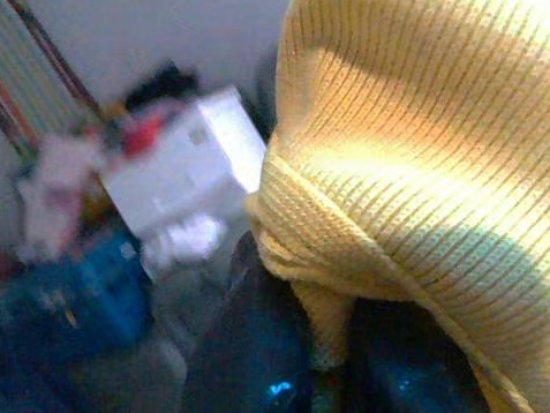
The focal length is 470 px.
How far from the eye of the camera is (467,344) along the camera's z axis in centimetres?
6.0

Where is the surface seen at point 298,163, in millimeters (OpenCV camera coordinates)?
(3, -6, 64)

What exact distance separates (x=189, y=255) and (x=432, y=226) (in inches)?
41.88

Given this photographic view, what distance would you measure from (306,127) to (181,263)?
1.08m

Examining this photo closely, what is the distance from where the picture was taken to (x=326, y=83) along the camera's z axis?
0.220ft

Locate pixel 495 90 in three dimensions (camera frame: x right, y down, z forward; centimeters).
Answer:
(2.7, -1.4, 5.8)

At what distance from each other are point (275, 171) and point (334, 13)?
0.02m

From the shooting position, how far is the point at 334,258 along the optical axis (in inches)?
2.32

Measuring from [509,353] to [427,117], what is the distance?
33 millimetres

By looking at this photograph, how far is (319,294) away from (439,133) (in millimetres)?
27

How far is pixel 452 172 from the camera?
5.9 cm

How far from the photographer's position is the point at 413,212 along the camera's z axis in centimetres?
5.6

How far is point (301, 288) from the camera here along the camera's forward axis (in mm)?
63

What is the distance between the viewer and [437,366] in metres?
0.06

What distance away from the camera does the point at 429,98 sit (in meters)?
0.06

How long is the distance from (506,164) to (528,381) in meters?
0.03

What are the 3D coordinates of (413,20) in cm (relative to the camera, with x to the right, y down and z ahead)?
(1.7, -2.3, 5.7)

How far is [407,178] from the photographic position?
5.8cm
